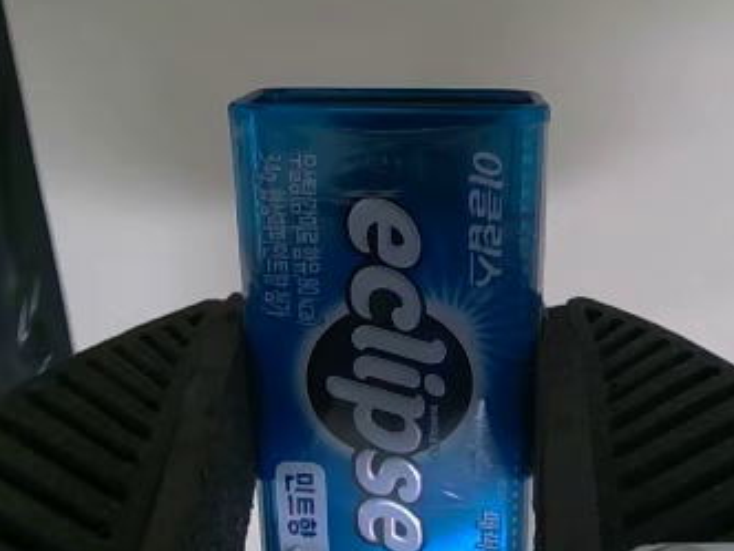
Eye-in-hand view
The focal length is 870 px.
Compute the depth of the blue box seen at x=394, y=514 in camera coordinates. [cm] 11 centimetres.
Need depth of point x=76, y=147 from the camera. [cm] 18 centimetres.
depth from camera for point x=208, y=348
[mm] 107 millimetres.
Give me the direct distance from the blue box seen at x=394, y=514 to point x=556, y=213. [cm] 9 centimetres.
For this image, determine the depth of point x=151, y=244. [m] 0.19 metres.
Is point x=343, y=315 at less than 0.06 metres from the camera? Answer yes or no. No.
